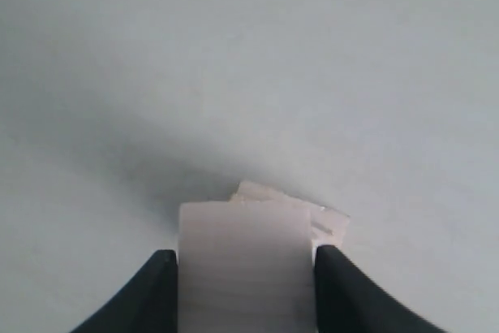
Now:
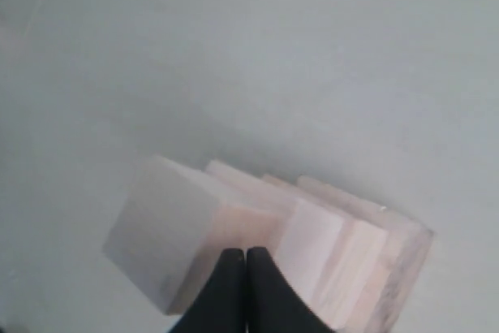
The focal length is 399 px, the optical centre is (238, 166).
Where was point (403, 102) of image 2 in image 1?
[312, 102]
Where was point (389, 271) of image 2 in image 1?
hidden
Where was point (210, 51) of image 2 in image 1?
[101, 36]
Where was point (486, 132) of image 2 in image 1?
[380, 130]
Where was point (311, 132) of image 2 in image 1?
[230, 130]
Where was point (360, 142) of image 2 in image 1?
[277, 139]
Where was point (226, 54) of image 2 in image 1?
[123, 42]
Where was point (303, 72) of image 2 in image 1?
[214, 68]
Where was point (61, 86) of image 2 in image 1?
out of view
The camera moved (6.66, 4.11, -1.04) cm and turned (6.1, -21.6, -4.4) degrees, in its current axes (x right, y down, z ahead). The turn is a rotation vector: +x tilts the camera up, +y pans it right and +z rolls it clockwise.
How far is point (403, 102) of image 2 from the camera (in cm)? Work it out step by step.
In image 1: (312, 102)
Lens distortion: small
Without the rotation = (312, 102) rotated by (-6.1, 21.6, 4.4) degrees = (490, 152)
Shift in x = 490 - 403 = 87 px
Pixels from centre = 490 - 238 = 252 px
Depth = (focal length · move right - pixels from centre · move ahead) / shift = (399 · 6.66 - 252 · (-1.04)) / 87 = (2657.34 - (-262.08)) / 87 = 2919.42 / 87 = 33.6 cm
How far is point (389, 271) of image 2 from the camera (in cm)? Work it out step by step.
In image 1: hidden, so can't triangulate
Estimated depth ≈ 23.1 cm
